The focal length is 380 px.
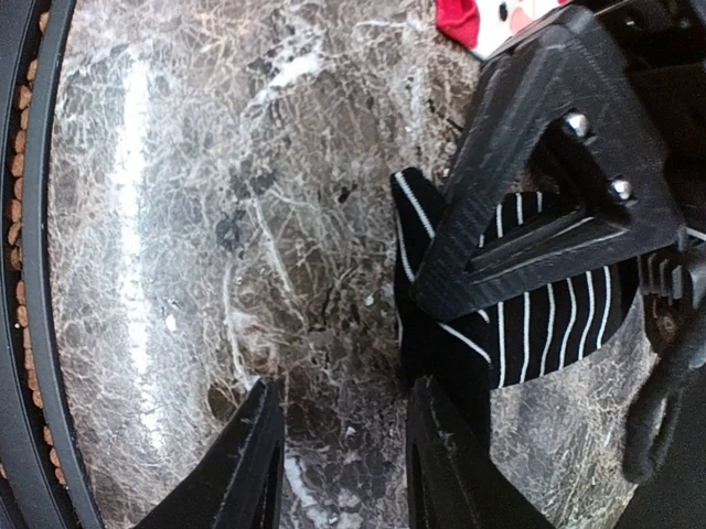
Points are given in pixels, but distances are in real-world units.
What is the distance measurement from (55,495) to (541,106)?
199 millimetres

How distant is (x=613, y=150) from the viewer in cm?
7.1

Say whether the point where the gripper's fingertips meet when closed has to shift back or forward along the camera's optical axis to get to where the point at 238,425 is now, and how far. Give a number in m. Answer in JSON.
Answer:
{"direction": "back", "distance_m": 0.021}

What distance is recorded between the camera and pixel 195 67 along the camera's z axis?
10.4 centimetres

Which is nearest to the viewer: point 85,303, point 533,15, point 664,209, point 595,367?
point 664,209

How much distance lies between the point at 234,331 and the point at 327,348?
3.0cm

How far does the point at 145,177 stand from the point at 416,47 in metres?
0.105

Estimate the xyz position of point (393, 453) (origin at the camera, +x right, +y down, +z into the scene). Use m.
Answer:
(0.019, 0.071, 0.130)

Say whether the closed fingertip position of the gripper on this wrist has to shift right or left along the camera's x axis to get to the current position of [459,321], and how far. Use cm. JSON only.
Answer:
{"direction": "right", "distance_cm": 3.3}

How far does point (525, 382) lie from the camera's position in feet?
0.475

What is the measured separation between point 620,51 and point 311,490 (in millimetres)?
164

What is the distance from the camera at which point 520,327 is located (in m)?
0.133

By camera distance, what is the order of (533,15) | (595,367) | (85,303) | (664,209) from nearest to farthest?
(664,209) < (85,303) < (533,15) < (595,367)

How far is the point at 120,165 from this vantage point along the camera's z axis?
0.100m

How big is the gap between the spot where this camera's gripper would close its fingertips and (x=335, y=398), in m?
0.045

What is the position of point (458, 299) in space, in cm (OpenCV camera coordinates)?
(3.3, 0.9, 10.2)

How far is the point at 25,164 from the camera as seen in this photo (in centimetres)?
9.0

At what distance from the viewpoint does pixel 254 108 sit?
110mm

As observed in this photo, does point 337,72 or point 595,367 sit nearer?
point 337,72

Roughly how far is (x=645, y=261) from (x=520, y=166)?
88 mm

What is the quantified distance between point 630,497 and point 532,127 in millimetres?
293

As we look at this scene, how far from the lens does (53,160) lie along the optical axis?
0.306 ft

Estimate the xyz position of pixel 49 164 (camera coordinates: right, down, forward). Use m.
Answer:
(-0.094, -0.032, 0.093)

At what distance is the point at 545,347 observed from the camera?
13.8 cm

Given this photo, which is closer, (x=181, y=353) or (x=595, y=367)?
(x=181, y=353)

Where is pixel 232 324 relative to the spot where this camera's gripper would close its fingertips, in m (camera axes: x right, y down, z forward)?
(-0.035, -0.012, 0.032)

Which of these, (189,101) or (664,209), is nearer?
(664,209)
